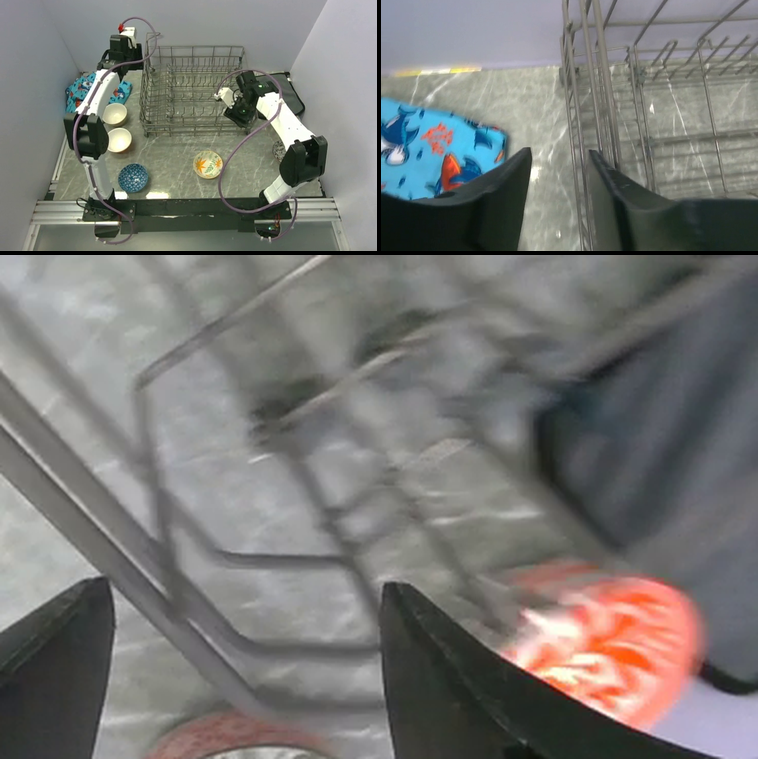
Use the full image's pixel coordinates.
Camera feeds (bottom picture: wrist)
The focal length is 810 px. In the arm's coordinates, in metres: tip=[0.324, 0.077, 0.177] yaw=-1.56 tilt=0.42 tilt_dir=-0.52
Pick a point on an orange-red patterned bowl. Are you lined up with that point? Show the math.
Orange-red patterned bowl: pixel (603, 637)
Spot straight below the gripper: (159, 326)
Gap right in the picture ~ 0.204 m
Gap up in the picture ~ -0.165 m
Picture right, in the arm's axes = (cos(yaw), sin(yaw)) = (cos(-1.56), sin(-1.56)) = (0.011, -1.000)
Picture up, in the arm's axes = (-sin(yaw), cos(yaw)) = (1.000, 0.011)
Move = gap right * picture right + gap up * picture up = 0.204 * (0.011, -1.000) + (-0.165) * (1.000, 0.011) = (-0.163, -0.206) m
Goal = tip + move = (0.324, 0.077) + (-0.163, -0.206) = (0.161, -0.129) m
Distance to move = sqrt((-0.163)**2 + (-0.206)**2) = 0.263 m
Lined up (within 0.02 m)? 0.263 >= 0.02, so no
